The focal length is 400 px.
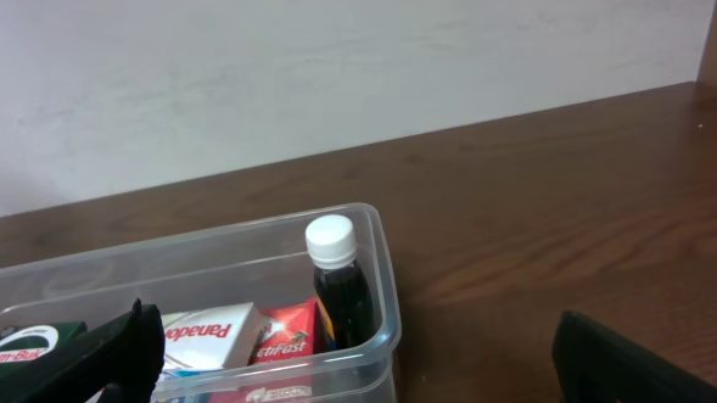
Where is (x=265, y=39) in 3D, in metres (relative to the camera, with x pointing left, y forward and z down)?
(0.125, 0.528, -0.219)

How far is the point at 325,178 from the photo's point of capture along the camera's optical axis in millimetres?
523

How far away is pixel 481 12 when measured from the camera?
52.7 centimetres

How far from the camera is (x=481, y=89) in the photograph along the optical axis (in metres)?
0.58

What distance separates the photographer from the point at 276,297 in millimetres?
304

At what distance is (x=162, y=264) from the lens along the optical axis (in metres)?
0.29

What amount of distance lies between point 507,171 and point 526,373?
0.27 metres

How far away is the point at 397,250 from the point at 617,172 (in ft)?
0.86

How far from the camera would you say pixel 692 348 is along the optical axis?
24.8cm

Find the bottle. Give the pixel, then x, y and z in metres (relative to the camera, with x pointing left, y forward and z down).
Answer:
(339, 284), at (0.011, 0.227, 0.047)

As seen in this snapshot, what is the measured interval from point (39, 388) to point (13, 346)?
29.6cm

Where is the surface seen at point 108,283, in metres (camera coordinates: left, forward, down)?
(0.187, 0.295, 0.061)

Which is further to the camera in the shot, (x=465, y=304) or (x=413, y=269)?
(x=413, y=269)

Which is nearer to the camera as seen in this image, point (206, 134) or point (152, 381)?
point (152, 381)

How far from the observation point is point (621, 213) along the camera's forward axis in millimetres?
368

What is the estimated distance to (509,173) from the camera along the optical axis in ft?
1.50

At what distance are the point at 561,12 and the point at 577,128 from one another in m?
0.16

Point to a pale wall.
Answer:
(339,63)

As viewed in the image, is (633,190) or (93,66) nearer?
(633,190)
